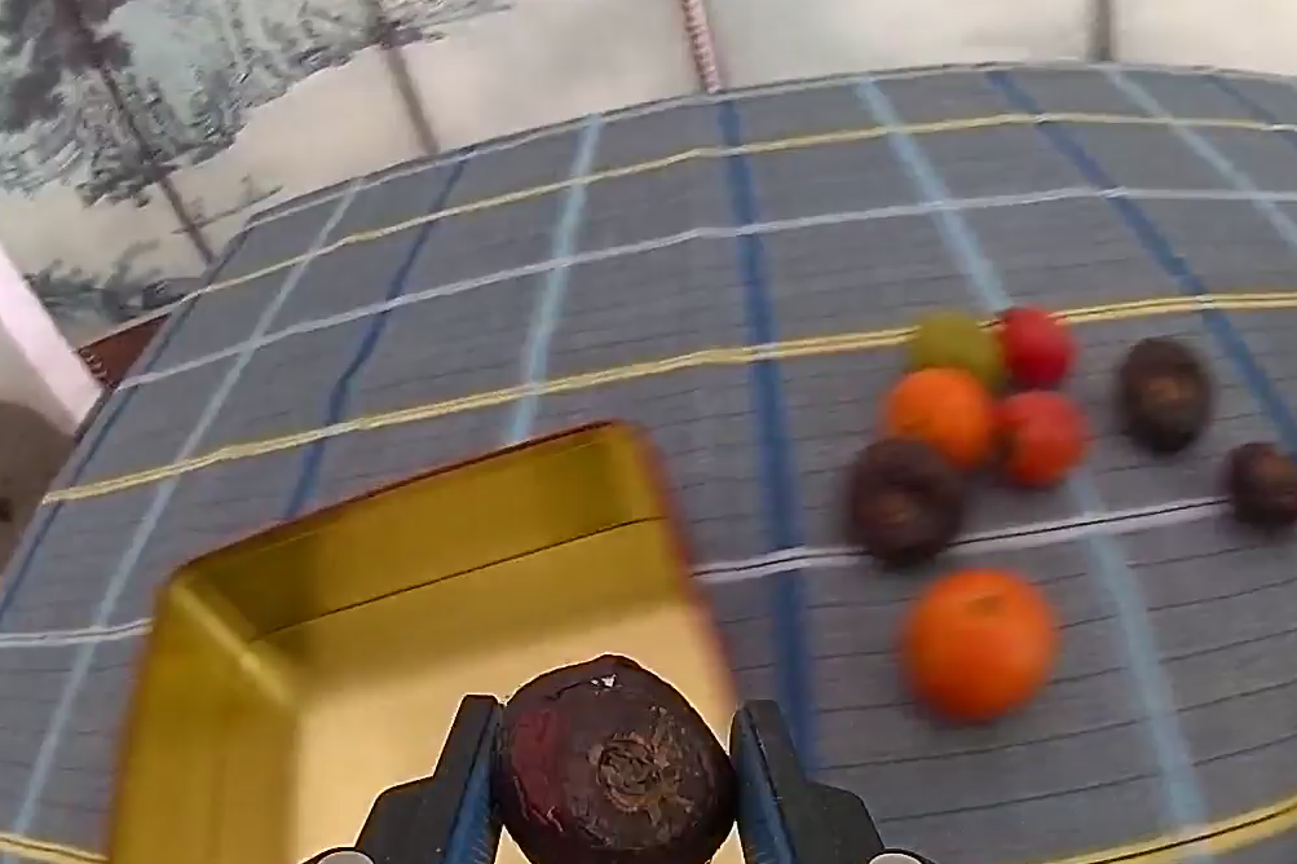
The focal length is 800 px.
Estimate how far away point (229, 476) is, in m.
0.37
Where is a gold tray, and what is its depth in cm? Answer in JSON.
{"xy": [404, 530], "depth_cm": 25.9}
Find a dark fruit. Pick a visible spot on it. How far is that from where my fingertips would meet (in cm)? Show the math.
Where the fingertips would meet: pixel (613, 719), depth: about 13.1 cm
Dark fruit: pixel (617, 783), depth: about 10.1 cm
Forward = object depth - fingertip depth = 10.1 - 13.1 = -3.0 cm
Right of the fingertips: about 0.1 cm
Down from the fingertips: about 0.1 cm
Total distance = sqrt(forward^2 + right^2 + down^2) = sqrt((-3.0)^2 + 0.1^2 + 0.1^2) = 3.0 cm
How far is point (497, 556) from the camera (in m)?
0.27
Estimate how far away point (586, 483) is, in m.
0.25
